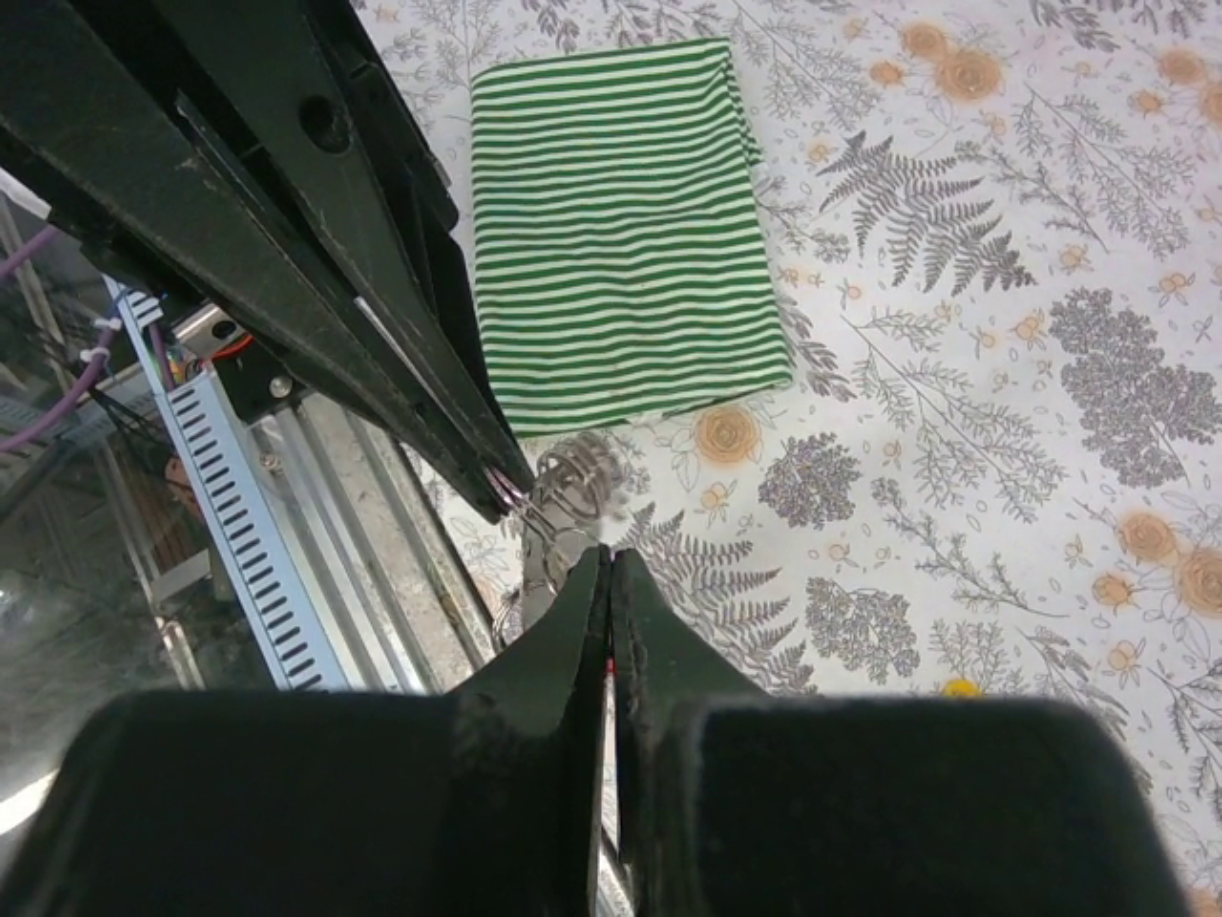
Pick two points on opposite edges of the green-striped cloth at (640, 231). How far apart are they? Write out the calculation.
Physical span ≈ 18.7 cm
Edge pixels: (475, 256), (754, 214)
Apparent span = √((754 − 475)² + (256 − 214)²) = 282 px
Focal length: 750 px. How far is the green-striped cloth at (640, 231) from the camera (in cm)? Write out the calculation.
Distance from the camera = focal length × physical span ÷ apparent span = 750 × 18.7 ÷ 282 = 49.7 cm
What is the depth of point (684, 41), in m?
0.516
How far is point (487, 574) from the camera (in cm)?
45.9
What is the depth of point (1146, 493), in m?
0.436
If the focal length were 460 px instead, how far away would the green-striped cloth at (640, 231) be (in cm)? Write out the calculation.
Distance from the camera = focal length × physical span ÷ apparent span = 460 × 18.7 ÷ 282 = 30.5 cm
